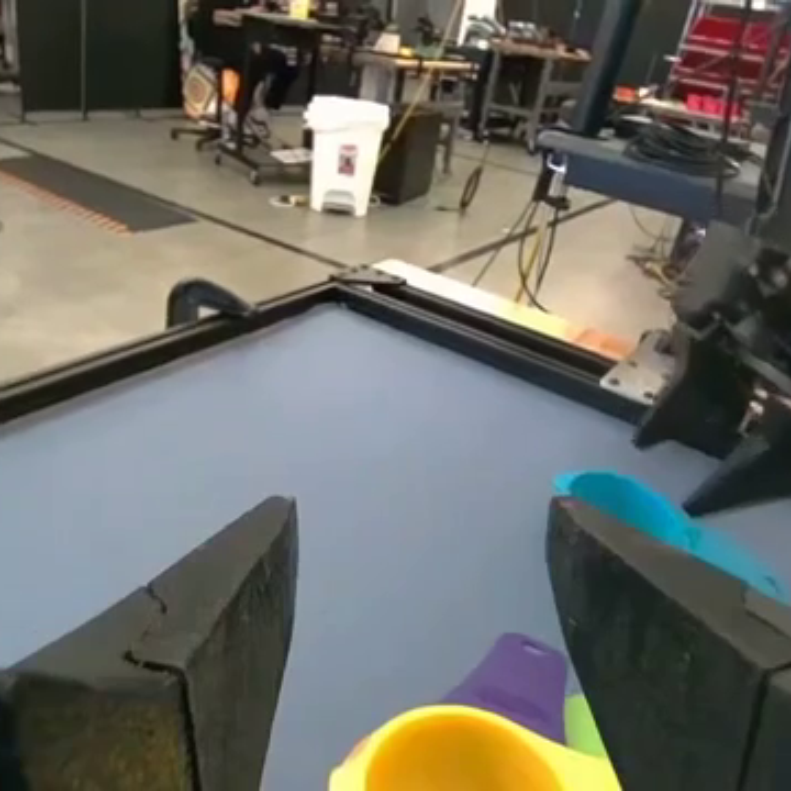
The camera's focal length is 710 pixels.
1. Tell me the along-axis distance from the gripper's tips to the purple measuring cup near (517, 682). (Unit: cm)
11.9 centimeters
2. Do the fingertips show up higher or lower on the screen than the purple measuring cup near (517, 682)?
higher
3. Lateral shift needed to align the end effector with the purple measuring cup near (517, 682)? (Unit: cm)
4.9 centimeters right
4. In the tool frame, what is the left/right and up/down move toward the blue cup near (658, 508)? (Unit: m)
0.171 meters right, 0.154 meters down
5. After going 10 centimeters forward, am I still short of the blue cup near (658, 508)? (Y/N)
Y
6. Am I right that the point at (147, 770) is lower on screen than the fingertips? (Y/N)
Y
